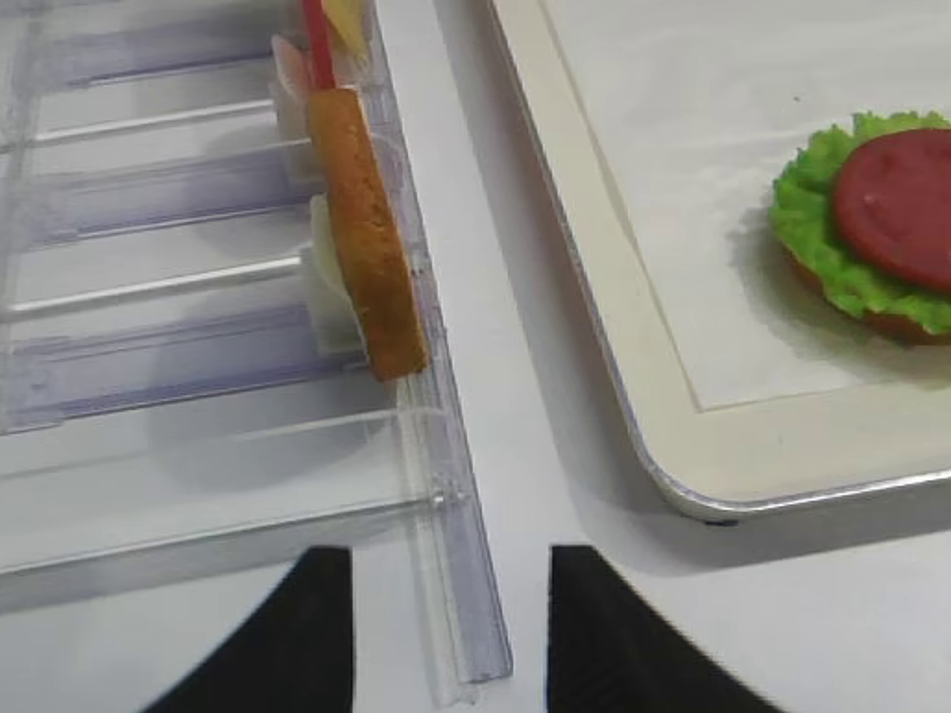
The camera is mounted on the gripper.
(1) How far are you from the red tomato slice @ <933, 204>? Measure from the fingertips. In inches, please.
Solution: ~11.8 in
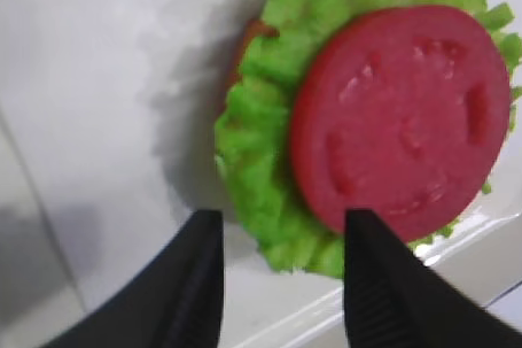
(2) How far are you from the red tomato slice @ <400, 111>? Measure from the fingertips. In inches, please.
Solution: ~2.8 in
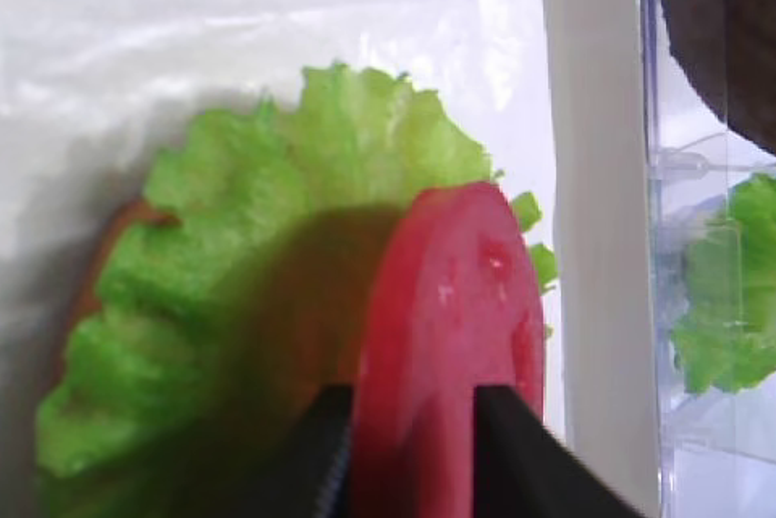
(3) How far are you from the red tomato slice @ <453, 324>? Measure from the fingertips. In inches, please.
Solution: ~0.7 in
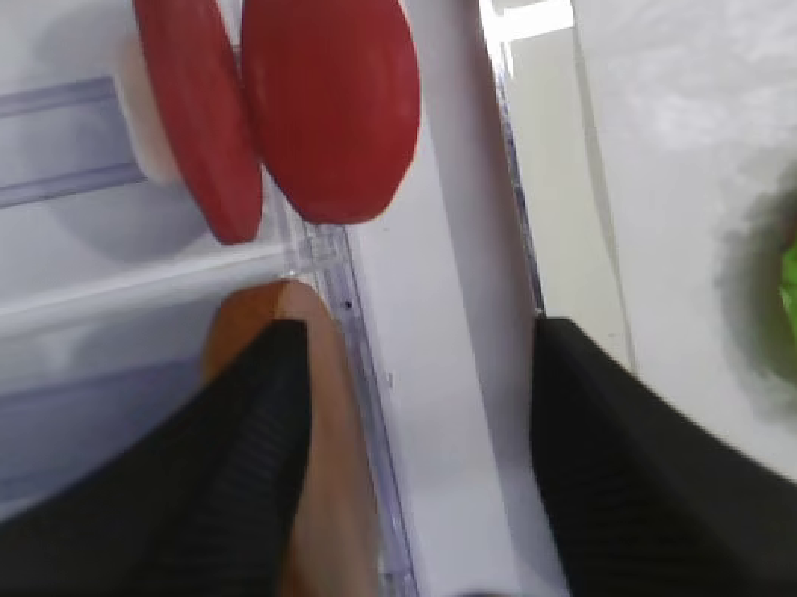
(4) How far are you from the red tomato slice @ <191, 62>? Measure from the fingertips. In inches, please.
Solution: ~3.7 in
